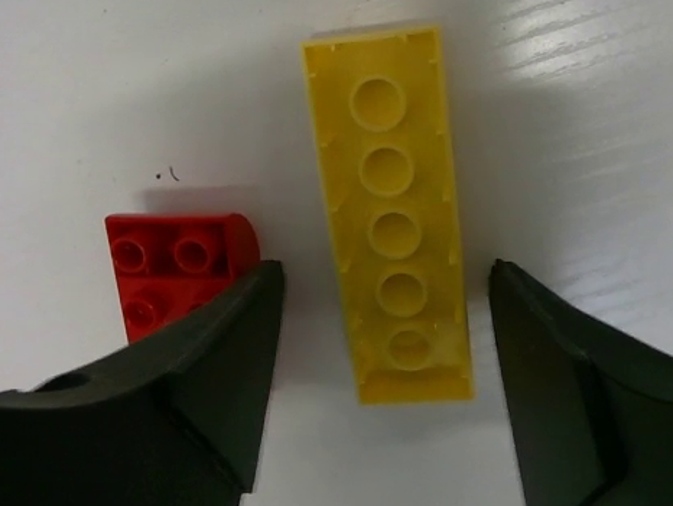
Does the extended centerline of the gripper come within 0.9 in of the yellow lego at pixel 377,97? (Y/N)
N
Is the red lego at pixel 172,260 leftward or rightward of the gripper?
left
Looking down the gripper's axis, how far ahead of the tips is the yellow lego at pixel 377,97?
0.7 in
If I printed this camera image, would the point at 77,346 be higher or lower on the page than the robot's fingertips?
lower
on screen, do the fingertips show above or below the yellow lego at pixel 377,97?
below
